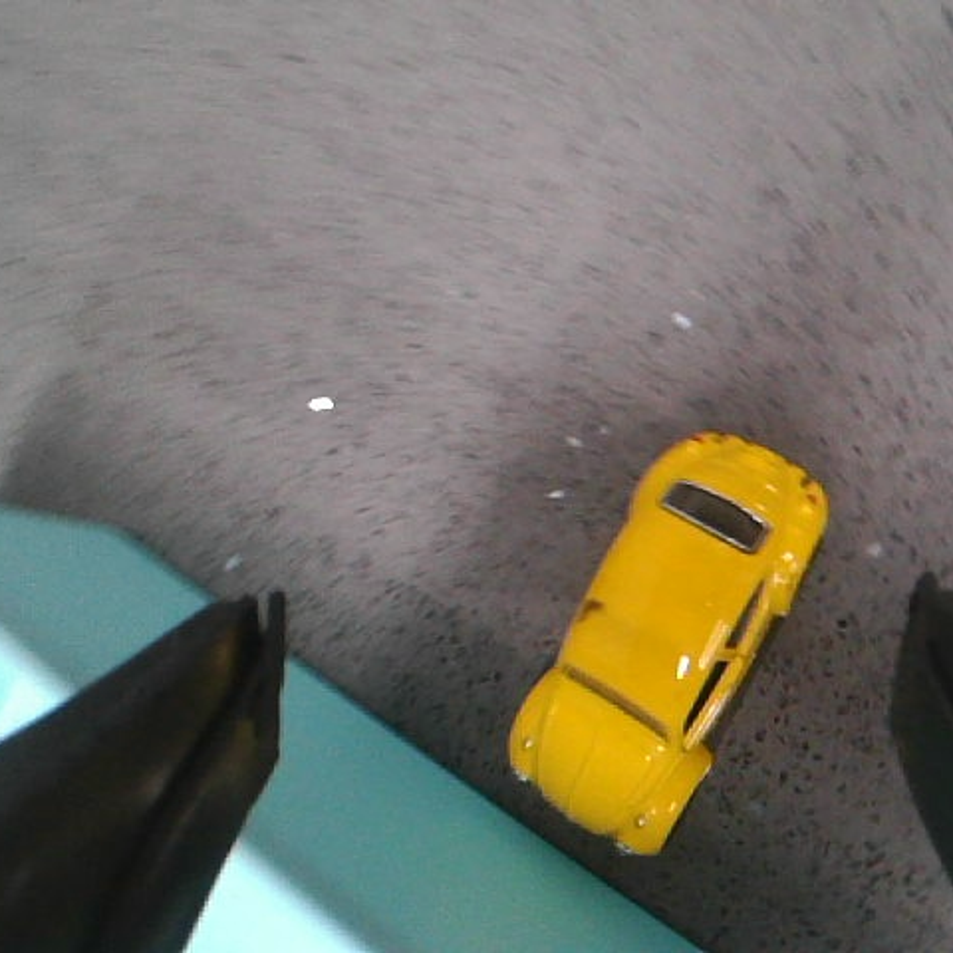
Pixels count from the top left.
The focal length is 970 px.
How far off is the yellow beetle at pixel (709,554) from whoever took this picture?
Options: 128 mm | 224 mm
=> 224 mm
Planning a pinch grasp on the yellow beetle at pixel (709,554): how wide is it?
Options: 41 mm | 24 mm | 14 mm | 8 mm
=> 41 mm
